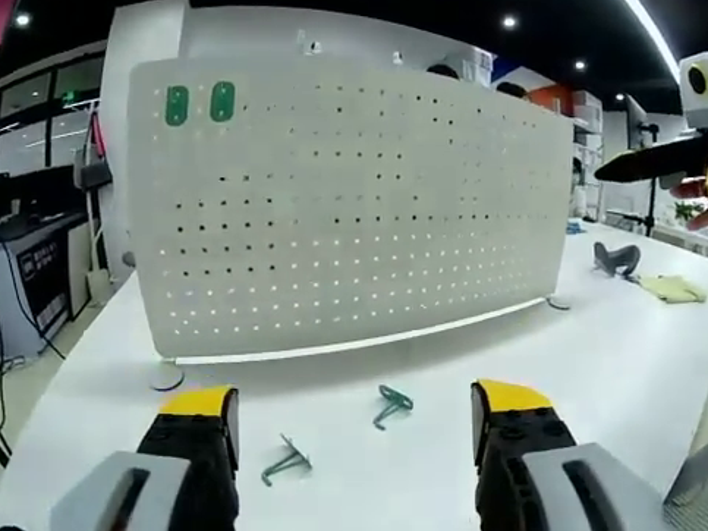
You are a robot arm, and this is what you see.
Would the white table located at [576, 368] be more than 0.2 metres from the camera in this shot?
Yes.
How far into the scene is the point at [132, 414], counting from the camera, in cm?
About 24.6 centimetres.
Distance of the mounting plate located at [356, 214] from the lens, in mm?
About 364 millimetres.
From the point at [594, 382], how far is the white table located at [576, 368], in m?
About 0.038 metres.
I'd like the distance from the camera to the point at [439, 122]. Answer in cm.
About 35.9 centimetres.
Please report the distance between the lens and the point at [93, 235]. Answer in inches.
About 70.9 inches.
